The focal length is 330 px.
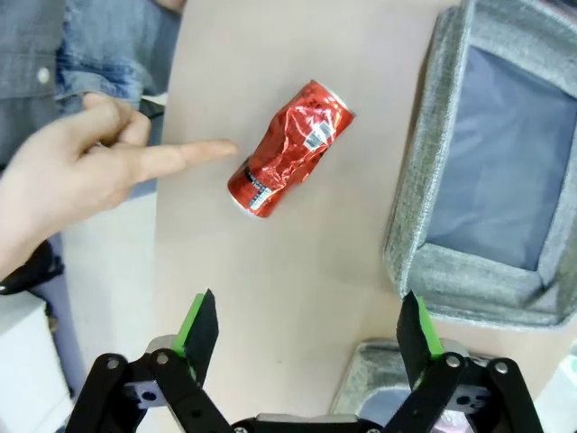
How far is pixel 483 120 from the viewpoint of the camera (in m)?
0.270

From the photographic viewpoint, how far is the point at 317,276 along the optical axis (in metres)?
0.344

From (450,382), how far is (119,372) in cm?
9.9

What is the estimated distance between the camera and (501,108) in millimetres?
264

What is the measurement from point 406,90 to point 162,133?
252 millimetres

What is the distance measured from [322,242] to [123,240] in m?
1.254

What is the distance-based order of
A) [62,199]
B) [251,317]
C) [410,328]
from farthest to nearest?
[251,317]
[62,199]
[410,328]

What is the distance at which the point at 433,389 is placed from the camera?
79mm

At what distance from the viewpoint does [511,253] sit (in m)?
0.300

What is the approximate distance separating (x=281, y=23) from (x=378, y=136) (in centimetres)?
14.4

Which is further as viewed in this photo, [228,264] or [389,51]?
[228,264]

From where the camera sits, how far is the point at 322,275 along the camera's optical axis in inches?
13.51

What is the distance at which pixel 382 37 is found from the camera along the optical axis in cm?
26.8

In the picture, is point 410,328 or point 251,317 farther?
point 251,317

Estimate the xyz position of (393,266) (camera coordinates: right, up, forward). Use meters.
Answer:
(0.091, -0.041, 0.281)

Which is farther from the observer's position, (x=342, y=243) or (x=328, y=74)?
(x=342, y=243)

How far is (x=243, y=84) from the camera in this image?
11.74 inches

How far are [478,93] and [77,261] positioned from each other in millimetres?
1721

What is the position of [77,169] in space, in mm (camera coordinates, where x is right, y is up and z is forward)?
(-124, 30, 160)

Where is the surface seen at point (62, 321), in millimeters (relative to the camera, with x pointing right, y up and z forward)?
(-1361, -602, 1545)

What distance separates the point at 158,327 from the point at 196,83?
12.14 inches

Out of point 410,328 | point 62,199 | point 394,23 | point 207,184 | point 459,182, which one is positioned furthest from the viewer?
point 207,184

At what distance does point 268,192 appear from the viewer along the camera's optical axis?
27.4cm
